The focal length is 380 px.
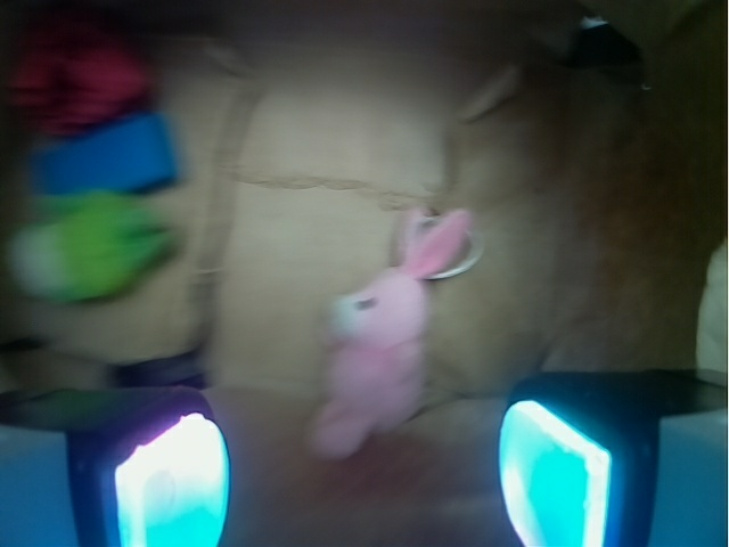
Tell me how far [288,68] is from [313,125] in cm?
2.5

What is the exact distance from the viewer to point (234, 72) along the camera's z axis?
14.2 cm

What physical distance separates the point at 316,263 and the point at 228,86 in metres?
0.077

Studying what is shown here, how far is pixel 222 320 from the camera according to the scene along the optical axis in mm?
143

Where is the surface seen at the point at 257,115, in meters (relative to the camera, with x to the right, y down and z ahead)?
(-0.034, -0.063, 0.144)

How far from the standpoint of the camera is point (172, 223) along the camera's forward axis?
0.466 feet

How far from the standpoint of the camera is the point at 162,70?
0.458ft

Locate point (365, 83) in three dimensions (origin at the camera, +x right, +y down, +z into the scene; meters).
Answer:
(0.007, -0.078, 0.147)

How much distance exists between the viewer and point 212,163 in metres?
0.143

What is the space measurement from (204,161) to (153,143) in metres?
0.020

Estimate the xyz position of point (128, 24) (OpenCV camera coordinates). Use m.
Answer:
(-0.086, -0.100, 0.137)

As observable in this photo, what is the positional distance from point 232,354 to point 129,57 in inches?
4.82

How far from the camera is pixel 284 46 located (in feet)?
0.470

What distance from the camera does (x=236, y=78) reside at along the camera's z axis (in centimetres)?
14.3

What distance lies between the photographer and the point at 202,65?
0.463ft

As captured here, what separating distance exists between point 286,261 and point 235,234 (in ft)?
0.073

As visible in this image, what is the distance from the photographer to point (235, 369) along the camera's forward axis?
0.143m

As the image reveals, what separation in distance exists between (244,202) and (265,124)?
3.1 cm
